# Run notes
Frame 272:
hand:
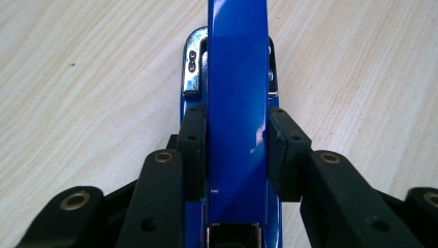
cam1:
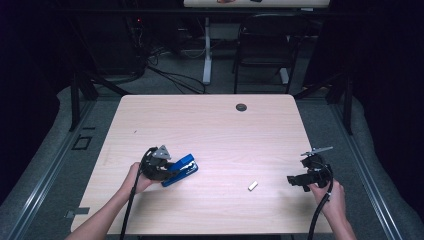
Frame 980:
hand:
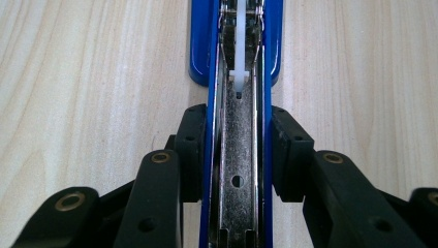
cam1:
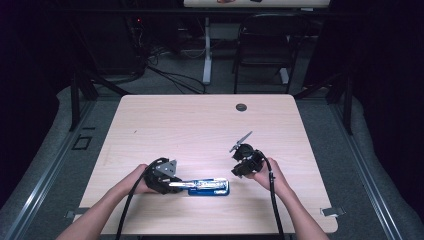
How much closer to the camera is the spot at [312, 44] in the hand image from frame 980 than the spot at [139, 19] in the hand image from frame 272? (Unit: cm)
2.6 centimetres

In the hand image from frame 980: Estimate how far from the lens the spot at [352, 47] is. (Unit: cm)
13.4 centimetres

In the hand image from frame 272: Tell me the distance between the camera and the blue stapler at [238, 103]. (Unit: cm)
8.7 centimetres

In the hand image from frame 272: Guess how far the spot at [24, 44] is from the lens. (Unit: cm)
15.2 centimetres

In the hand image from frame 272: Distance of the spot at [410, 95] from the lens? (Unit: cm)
14.3 centimetres

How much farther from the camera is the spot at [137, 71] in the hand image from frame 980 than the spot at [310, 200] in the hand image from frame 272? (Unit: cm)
5.4 centimetres

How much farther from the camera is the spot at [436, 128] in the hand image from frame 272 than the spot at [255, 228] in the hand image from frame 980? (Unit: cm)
6.1 centimetres

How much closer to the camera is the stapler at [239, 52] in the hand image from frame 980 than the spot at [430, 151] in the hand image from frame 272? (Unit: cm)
4.4 centimetres

